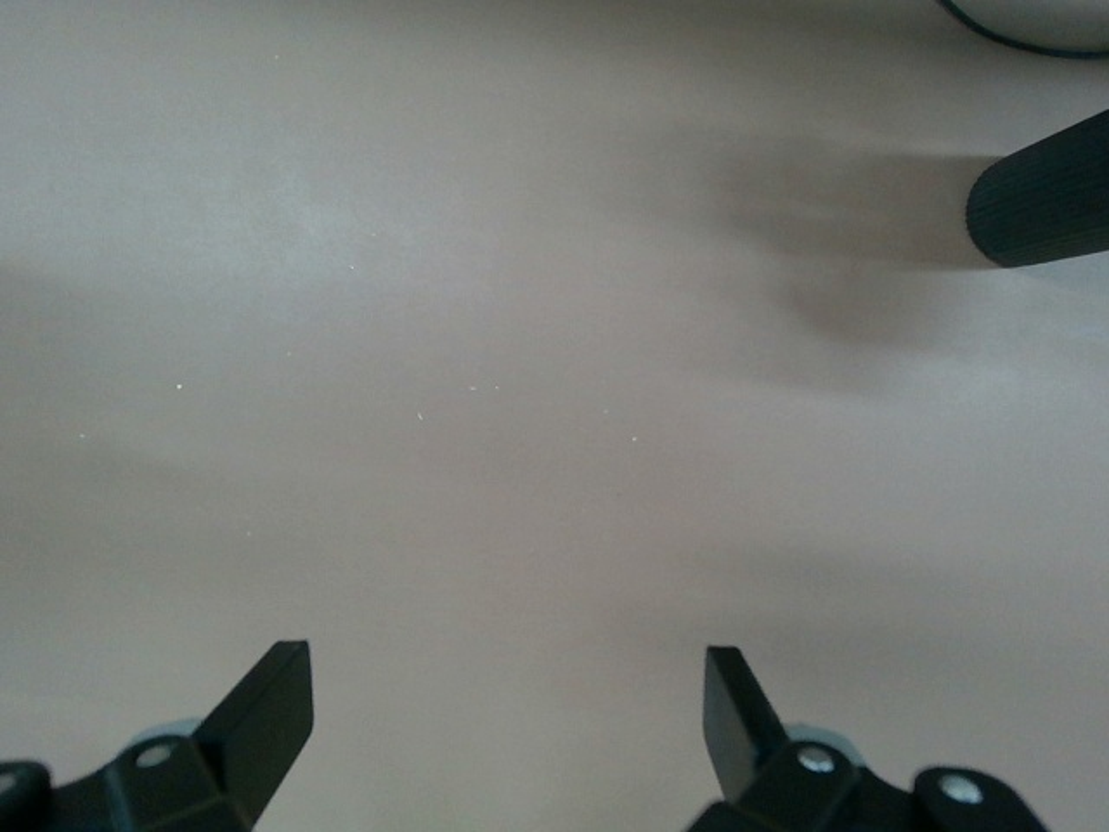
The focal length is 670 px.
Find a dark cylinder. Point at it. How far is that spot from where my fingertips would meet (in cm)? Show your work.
Where the fingertips would meet: pixel (514, 662), depth ≈ 16.4 cm
Dark cylinder: pixel (1037, 207), depth ≈ 48.1 cm
Ahead = object depth - fingertip depth = 48.1 - 16.4 = 31.7 cm
Right of the fingertips ≈ 35.7 cm
Down from the fingertips ≈ -21.3 cm
Distance = √(ahead² + right² + down²) = √(31.7² + 35.7² + (-21.3)²) = 52.3 cm
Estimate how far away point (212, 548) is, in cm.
62.0
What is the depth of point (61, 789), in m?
0.106
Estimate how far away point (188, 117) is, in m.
0.589
